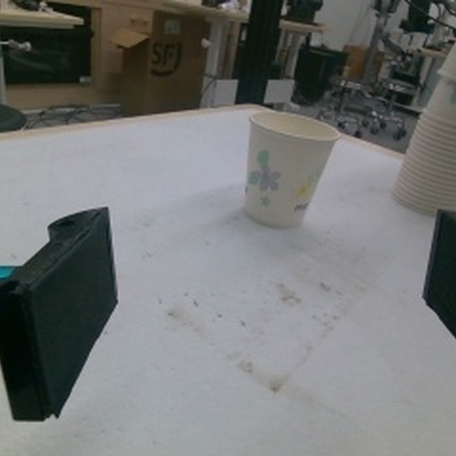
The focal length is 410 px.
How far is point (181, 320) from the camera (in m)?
0.230
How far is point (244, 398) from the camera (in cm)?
19.1
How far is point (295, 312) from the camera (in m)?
0.252
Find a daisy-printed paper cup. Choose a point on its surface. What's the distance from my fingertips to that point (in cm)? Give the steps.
Where the fingertips would meet: at (269, 254), depth ≈ 11.4 cm
Daisy-printed paper cup: at (293, 139), depth ≈ 30.0 cm
Forward = object depth − fingertip depth = 30.0 − 11.4 = 18.6 cm
Right of the fingertips ≈ 3.4 cm
Down from the fingertips ≈ -7.2 cm
Straight-line distance = √(forward² + right² + down²) = √(18.6² + 3.4² + (-7.2)²) = 20.2 cm
